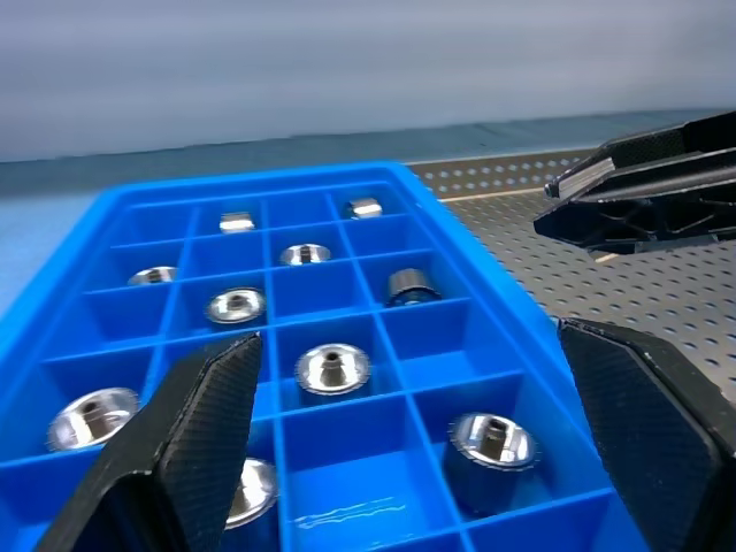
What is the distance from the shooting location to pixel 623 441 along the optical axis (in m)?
0.078

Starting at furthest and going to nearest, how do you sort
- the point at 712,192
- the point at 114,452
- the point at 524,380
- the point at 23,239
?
the point at 23,239, the point at 524,380, the point at 712,192, the point at 114,452

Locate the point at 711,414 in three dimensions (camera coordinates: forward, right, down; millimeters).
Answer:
(62, 48, 18)

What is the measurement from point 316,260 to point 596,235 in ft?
0.591

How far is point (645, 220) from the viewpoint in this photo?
131 mm

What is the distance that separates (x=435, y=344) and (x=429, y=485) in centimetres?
9.2

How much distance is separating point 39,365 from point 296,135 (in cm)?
48.8

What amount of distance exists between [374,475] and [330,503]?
0.068ft

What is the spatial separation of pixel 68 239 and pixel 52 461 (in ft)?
0.482

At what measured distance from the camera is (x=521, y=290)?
20.5 centimetres

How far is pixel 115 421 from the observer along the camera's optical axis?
18.0 cm

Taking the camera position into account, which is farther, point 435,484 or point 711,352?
point 711,352

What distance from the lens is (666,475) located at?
0.068m

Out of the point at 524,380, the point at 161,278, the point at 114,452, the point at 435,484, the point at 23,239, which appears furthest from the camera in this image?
the point at 23,239

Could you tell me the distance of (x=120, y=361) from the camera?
20.2 cm

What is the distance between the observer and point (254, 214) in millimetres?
339

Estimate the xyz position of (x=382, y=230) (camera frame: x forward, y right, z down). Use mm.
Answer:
(321, 9, -37)

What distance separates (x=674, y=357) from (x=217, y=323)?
207 millimetres

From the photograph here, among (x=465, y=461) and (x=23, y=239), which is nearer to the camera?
(x=465, y=461)

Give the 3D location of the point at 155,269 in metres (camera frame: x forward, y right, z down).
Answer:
(0.273, -0.131, -0.008)

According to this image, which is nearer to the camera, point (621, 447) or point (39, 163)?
point (621, 447)

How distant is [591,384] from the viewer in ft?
0.295

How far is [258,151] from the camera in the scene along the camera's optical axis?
56.2 centimetres
